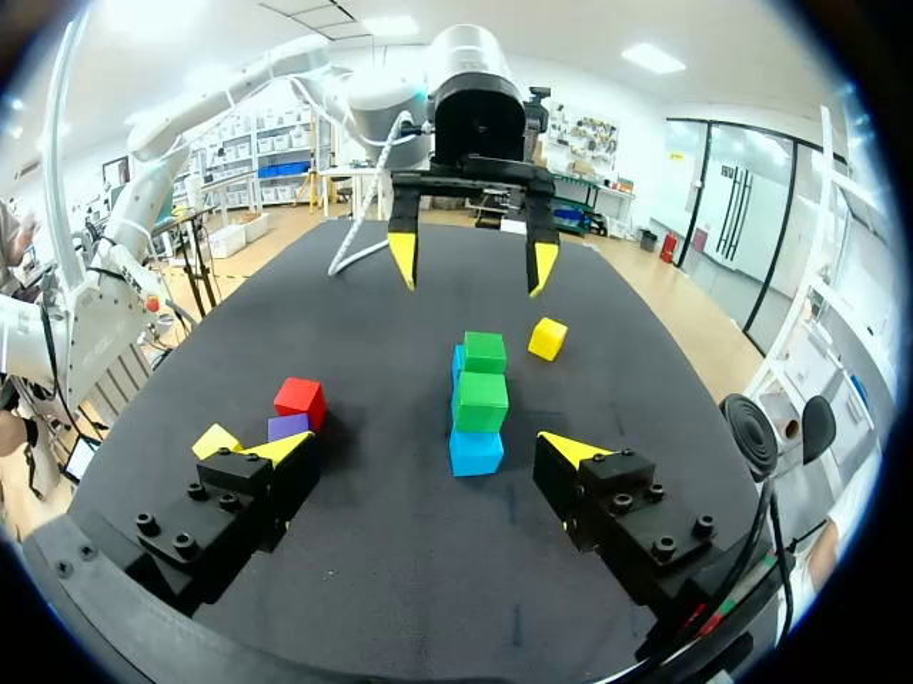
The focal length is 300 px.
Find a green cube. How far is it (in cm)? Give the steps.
Location: (482, 348)
Edge pixels: (464, 352), (505, 352)
Span in the image = 505 - 464 = 41 px
Physical span ~ 3.1 cm
Distance = focal length * physical span / span in the image = 300 * 3.1 / 41 = 22.7 cm
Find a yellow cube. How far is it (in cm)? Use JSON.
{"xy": [547, 341], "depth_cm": 30.2}
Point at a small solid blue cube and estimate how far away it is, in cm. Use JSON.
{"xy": [477, 452], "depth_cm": 18.2}
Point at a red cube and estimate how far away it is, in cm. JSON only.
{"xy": [300, 395], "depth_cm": 20.6}
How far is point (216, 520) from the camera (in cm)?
4.3
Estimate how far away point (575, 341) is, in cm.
34.1
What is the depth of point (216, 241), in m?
2.260
